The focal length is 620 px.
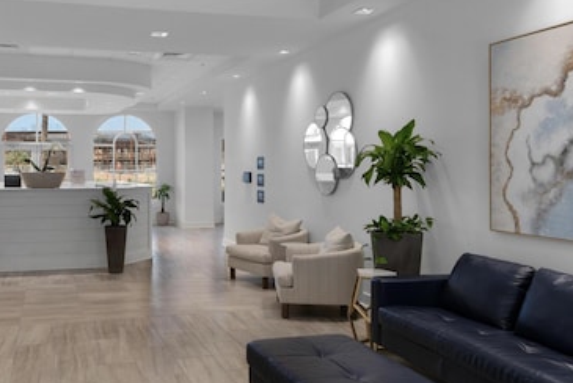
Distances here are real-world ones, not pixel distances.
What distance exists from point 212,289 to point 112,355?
2.70 meters

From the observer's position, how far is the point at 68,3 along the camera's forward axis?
207 inches

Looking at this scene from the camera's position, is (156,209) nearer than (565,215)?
No

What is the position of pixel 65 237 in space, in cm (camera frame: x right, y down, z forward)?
(-322, 68, 882)

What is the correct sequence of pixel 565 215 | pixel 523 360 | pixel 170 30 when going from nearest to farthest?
1. pixel 523 360
2. pixel 565 215
3. pixel 170 30

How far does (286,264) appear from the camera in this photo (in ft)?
21.9

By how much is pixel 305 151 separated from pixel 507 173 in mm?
3589

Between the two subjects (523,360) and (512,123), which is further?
(512,123)

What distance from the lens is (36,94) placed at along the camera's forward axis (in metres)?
12.3

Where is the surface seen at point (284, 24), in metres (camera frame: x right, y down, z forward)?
(-0.02, -1.71, 6.31)

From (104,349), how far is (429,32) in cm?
386

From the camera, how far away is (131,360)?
486 cm

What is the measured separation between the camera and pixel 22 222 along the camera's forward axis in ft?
28.1

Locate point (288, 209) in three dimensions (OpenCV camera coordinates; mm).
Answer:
(6, 241, 8614)

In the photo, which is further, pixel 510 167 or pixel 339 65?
pixel 339 65

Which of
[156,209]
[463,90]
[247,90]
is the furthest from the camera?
[156,209]

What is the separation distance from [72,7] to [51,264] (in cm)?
461

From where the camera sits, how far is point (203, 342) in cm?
538

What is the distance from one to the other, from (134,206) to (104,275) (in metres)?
1.05

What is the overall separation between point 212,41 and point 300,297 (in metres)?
2.98

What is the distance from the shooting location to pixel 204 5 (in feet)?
18.9

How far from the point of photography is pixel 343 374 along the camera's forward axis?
3.38m

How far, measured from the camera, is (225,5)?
5823 millimetres
